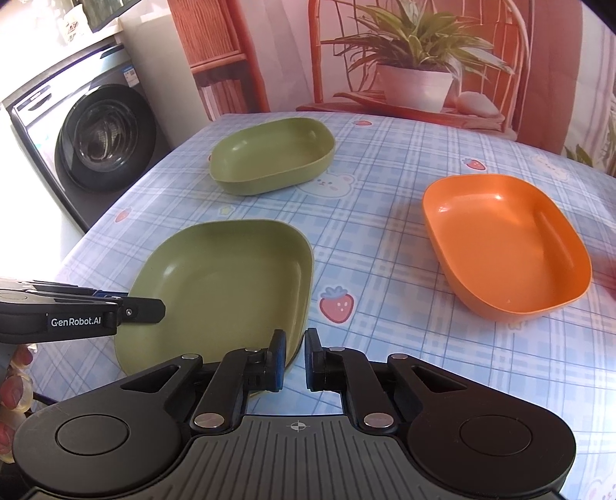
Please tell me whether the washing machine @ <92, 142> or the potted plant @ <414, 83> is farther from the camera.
washing machine
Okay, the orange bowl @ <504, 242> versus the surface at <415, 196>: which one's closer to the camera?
orange bowl @ <504, 242>
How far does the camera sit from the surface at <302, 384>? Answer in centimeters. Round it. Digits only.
17
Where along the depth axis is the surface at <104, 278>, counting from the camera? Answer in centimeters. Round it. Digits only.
28
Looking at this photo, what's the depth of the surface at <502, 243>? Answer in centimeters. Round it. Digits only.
21
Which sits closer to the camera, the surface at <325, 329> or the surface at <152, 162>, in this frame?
surface at <325, 329>
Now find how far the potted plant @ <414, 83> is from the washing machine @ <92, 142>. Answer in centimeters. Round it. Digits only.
126
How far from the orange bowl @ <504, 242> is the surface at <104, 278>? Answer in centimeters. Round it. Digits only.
42
